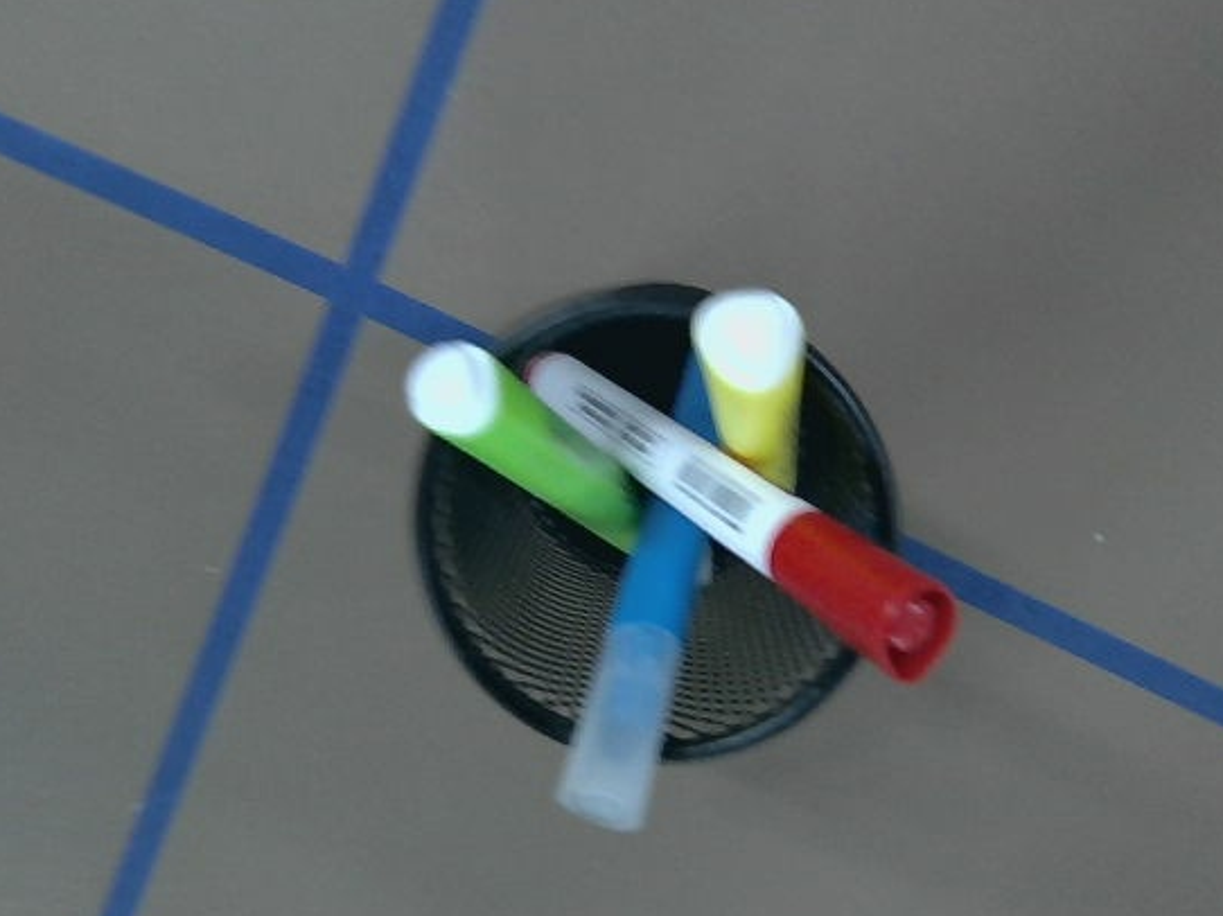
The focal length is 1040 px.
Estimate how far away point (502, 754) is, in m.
0.32
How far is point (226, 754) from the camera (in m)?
0.33
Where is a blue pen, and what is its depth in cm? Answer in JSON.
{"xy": [605, 784], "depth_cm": 17.2}
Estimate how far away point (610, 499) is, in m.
0.20
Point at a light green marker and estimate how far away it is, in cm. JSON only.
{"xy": [465, 395], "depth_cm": 16.8}
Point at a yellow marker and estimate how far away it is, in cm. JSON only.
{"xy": [745, 328], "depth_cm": 16.9}
